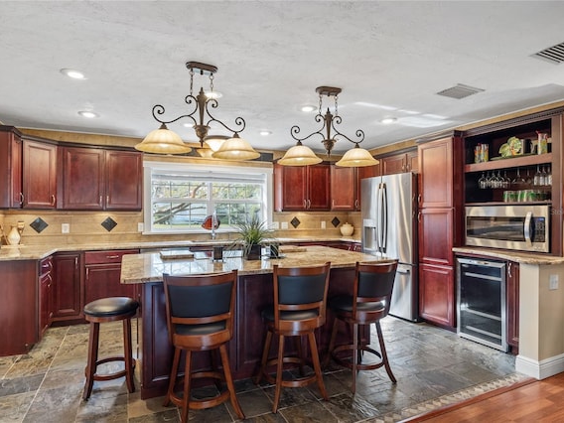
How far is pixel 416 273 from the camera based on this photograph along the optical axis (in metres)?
4.51

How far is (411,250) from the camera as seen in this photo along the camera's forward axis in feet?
14.8

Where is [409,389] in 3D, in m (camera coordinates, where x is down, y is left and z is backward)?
(1.36, -0.97, -2.76)

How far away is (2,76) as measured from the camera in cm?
286

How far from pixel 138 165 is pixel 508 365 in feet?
15.8

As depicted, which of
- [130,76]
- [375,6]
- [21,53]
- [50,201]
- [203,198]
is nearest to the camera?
[375,6]

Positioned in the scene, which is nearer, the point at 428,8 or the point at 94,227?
the point at 428,8

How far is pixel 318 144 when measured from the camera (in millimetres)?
5868

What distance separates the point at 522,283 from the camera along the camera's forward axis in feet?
10.5

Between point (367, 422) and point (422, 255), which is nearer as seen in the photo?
point (367, 422)

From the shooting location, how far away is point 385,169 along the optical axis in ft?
18.5

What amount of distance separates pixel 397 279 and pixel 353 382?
2320mm

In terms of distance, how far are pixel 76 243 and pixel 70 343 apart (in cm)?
153

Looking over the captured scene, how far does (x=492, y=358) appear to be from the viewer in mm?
3403

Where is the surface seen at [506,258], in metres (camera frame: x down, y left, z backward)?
(0.45, -2.13, -3.47)

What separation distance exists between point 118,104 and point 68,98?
0.46 meters

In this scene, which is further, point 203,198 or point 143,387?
point 203,198

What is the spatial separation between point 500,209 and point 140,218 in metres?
4.57

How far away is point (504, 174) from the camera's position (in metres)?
4.14

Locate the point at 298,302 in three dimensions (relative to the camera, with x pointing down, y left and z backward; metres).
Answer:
(0.62, -0.11, -2.45)

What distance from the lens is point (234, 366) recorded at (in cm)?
280

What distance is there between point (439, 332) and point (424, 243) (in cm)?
103

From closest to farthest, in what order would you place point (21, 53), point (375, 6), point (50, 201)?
point (375, 6) → point (21, 53) → point (50, 201)
